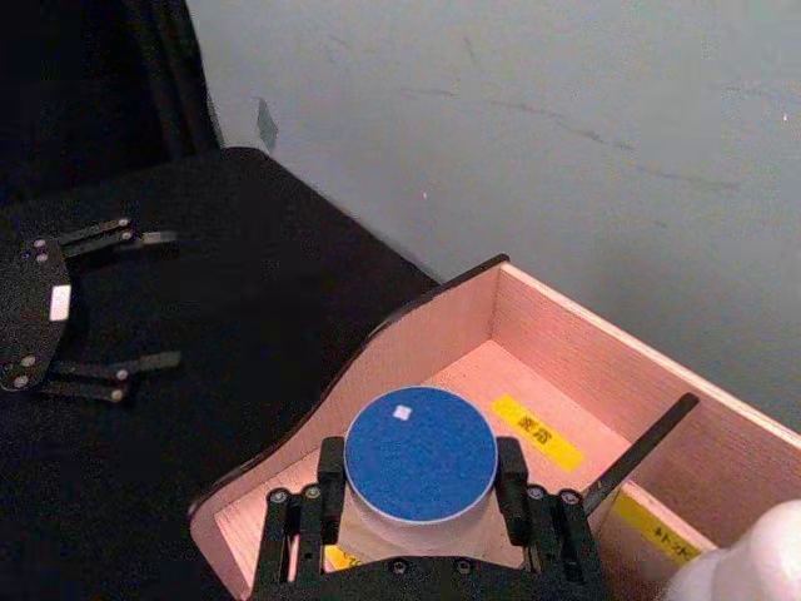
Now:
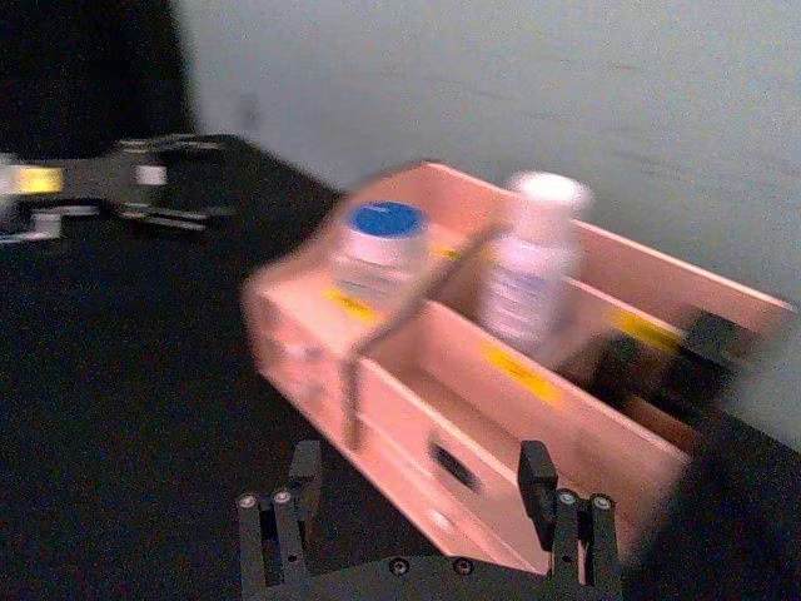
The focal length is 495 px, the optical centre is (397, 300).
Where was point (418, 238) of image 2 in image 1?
[484, 499]
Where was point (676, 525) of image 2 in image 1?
out of view
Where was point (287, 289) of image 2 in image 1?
[249, 514]
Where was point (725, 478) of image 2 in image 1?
out of view
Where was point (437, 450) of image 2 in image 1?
out of view
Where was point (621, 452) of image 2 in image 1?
out of view
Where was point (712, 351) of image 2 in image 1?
out of view
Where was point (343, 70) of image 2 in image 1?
[374, 81]
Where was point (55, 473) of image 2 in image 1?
out of view
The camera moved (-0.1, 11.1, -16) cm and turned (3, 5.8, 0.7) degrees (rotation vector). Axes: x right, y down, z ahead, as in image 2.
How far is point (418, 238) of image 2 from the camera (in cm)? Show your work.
Match in image 1: (484, 499)
Lens distortion: small
Without the rotation = (484, 499) rotated by (-3, -5.8, -0.7) degrees = (437, 526)
Shift in y = 526 - 238 = 288 px
Pixels from centre = 526 - 300 = 226 px
Depth = (focal length * move down - pixels from centre * move ahead) / shift = (495 * 11.1 - 226 * (-16)) / 288 = (5494.5 - (-3616)) / 288 = 9110.5 / 288 = 31.6 cm
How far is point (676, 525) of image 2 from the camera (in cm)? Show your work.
Match in image 1: out of view, so can't triangulate
Depth by eye ~ 30.3 cm
